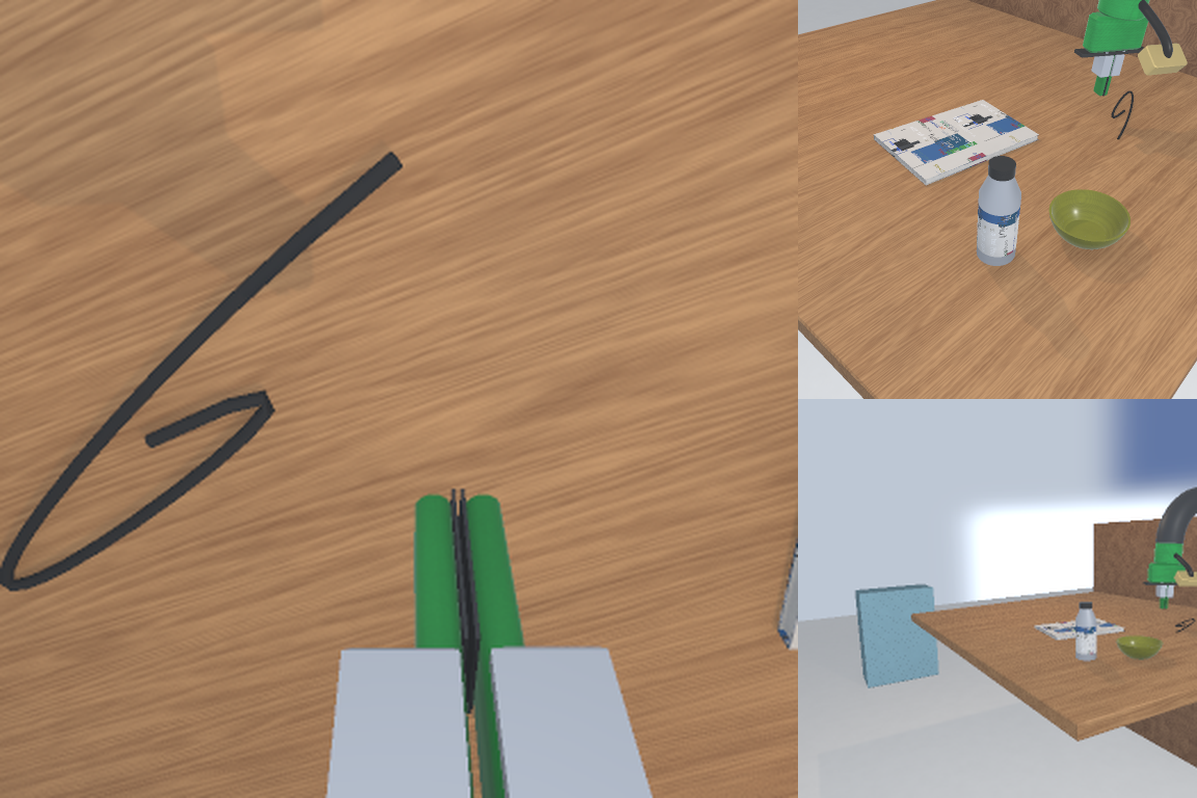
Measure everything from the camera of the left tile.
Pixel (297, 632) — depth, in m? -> 0.246 metres
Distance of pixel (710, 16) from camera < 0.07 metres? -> Nope
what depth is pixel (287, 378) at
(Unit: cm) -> 17.6 centimetres
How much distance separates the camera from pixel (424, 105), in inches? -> 5.4 inches
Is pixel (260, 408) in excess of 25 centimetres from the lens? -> Nope
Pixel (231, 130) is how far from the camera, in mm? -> 139 millimetres
